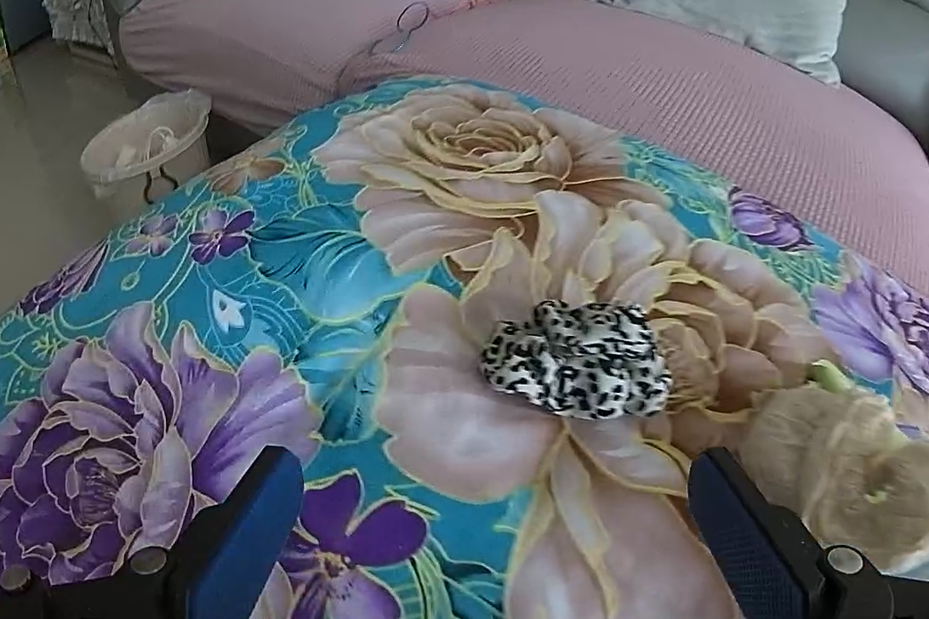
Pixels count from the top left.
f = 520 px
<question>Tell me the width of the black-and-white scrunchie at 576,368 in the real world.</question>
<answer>About 4.9cm.</answer>
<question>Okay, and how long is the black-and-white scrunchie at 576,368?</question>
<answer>around 8.4cm</answer>
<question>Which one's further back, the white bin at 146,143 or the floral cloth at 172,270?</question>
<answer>The white bin, it's more distant.</answer>
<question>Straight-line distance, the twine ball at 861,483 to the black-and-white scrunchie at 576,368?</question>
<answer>Around 13.4cm, point to point.</answer>
